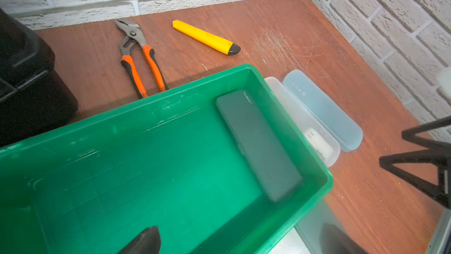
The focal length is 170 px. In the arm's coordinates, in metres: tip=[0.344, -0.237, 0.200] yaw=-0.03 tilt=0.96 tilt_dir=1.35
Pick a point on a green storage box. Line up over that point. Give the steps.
Green storage box: at (148, 164)
Going straight down, the gripper lands at: (209, 228)
Offset right in the picture ≈ -0.098 m
Offset up in the picture ≈ 0.081 m
Picture right, in the arm's axes = (cos(yaw), sin(yaw)) = (cos(-0.03), sin(-0.03)) = (1.000, -0.030)
Picture up, in the arm's axes = (-sin(yaw), cos(yaw)) = (0.030, 1.000)
Move = offset right × picture right + offset up × picture up = -0.098 × (1.000, -0.030) + 0.081 × (0.030, 1.000) = (-0.096, 0.084) m
Target = tip + move = (0.344, -0.237) + (-0.096, 0.084) = (0.248, -0.153) m
Distance to move = √((-0.096)² + 0.084²) = 0.128 m
Lined up already (within 0.02 m)? 0.128 ≥ 0.02, so no
